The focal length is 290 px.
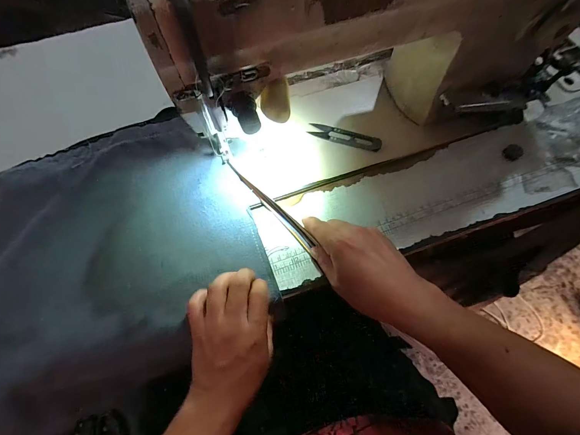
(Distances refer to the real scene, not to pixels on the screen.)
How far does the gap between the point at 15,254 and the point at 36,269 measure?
0.102ft

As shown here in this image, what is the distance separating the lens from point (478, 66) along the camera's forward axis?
34.3cm

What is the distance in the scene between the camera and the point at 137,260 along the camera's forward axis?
0.330 metres

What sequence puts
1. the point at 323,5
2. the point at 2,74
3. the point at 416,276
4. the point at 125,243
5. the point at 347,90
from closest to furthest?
the point at 323,5
the point at 416,276
the point at 125,243
the point at 347,90
the point at 2,74

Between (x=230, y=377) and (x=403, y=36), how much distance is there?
356 millimetres

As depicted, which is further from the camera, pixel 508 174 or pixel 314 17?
pixel 508 174

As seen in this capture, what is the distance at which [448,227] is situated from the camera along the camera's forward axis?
35.2 centimetres

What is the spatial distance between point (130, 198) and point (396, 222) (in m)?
0.332

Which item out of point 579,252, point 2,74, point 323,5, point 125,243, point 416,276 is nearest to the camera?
point 323,5

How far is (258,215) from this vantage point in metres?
0.362

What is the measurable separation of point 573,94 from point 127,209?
0.642m

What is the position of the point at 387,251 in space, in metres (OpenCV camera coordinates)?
(0.094, 0.033, 0.281)

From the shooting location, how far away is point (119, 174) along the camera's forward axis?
0.367m

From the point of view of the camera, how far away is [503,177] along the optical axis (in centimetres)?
38.2

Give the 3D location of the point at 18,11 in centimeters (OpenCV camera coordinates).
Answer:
(-123.3, -93.8, 131.3)

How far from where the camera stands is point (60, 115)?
1.873 ft

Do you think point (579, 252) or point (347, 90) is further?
point (579, 252)

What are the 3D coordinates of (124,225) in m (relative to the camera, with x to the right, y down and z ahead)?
(-0.198, 0.009, 0.346)

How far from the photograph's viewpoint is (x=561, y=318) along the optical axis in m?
1.014

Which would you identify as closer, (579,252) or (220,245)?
(220,245)

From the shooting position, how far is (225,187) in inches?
14.85

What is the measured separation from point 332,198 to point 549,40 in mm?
296

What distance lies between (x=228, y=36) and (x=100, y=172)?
255 mm
